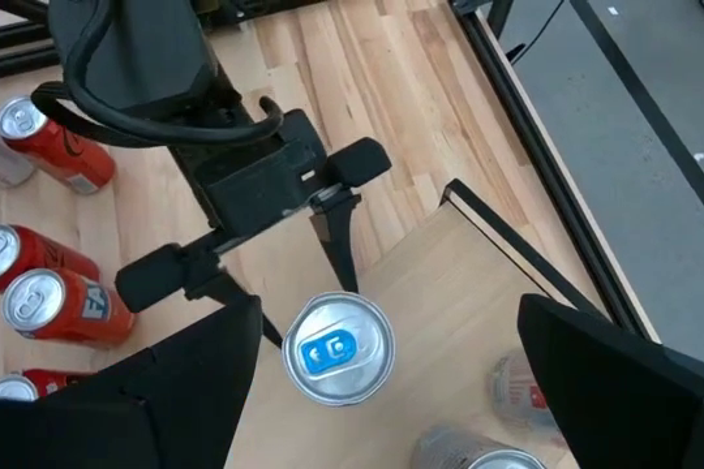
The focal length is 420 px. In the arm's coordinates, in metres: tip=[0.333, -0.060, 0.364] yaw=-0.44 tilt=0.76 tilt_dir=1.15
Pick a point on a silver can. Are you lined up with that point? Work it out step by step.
Silver can: pixel (9, 386)
Spot straight below the gripper: (371, 391)
Error right in the picture: about -0.294 m
Error up in the picture: about -0.005 m
Picture right, in the arm's axes = (cos(yaw), sin(yaw)) = (cos(-0.44), sin(-0.44)) = (0.905, -0.426)
Picture up, in the arm's axes = (-sin(yaw), cos(yaw)) = (0.426, 0.905)
Move = error right * picture right + error up * picture up = -0.294 * (0.905, -0.426) + (-0.005) * (0.426, 0.905) = (-0.268, 0.121) m
Goal = tip + move = (0.333, -0.060) + (-0.268, 0.121) = (0.065, 0.061) m
Length of the move = sqrt((-0.268)^2 + 0.121^2) = 0.294 m
Lined up (within 0.02 m)? 0.294 >= 0.02, so no
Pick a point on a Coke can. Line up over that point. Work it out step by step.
Coke can: pixel (7, 249)
Spot straight below the gripper: (371, 391)
Error right in the picture: about -0.330 m
Error up in the picture: about 0.112 m
Picture right, in the arm's axes = (cos(yaw), sin(yaw)) = (cos(-0.44), sin(-0.44)) = (0.905, -0.426)
Picture up, in the arm's axes = (-sin(yaw), cos(yaw)) = (0.426, 0.905)
Move = error right * picture right + error up * picture up = -0.330 * (0.905, -0.426) + 0.112 * (0.426, 0.905) = (-0.251, 0.242) m
Goal = tip + move = (0.333, -0.060) + (-0.251, 0.242) = (0.082, 0.182) m
Length of the move = sqrt((-0.251)^2 + 0.242^2) = 0.349 m
Lined up before moving (within 0.02 m)? 0.349 >= 0.02, so no
